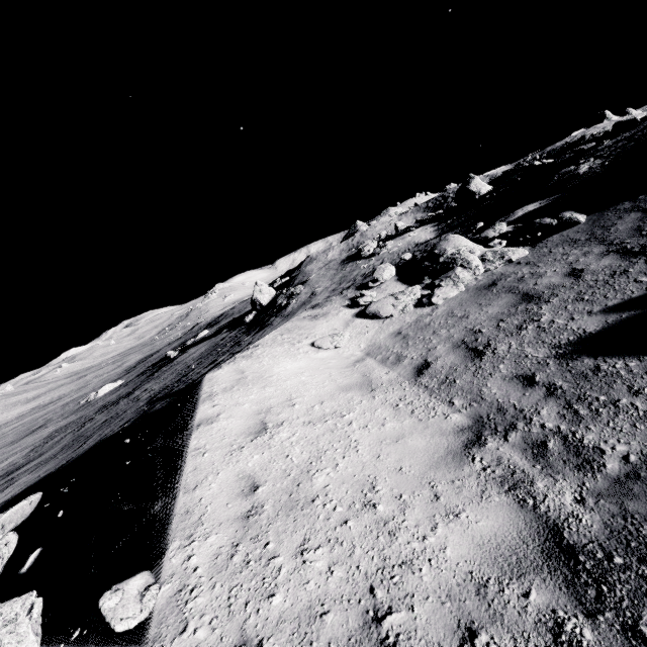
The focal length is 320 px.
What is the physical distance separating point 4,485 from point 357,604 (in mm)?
38561

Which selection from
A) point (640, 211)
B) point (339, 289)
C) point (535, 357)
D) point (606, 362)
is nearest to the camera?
point (606, 362)

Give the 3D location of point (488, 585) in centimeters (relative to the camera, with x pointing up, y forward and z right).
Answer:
(-194, 239, 122)

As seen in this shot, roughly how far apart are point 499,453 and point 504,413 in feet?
2.56

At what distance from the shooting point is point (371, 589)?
2.54 m

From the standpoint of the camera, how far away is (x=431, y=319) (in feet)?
28.0

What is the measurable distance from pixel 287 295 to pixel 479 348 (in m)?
32.1

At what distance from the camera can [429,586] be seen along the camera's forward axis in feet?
8.13

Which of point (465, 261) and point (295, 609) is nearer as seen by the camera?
point (295, 609)

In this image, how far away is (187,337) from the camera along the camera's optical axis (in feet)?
247

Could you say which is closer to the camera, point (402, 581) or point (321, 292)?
point (402, 581)

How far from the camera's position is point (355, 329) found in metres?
9.92

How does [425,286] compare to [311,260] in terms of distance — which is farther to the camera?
[311,260]

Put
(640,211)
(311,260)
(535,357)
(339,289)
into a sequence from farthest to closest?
(311,260), (339,289), (640,211), (535,357)

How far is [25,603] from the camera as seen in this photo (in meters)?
2.85

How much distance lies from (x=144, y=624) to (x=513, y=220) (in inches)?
765

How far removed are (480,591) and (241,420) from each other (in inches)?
165

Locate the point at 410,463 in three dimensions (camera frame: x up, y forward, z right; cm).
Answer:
(-170, 393, 106)

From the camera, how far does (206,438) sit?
5.15 metres

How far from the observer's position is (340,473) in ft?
13.1

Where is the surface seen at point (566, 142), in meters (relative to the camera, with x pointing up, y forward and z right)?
(27.00, 48.12, 36.17)

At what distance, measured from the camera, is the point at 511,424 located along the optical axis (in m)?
4.20

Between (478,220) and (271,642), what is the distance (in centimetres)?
2871
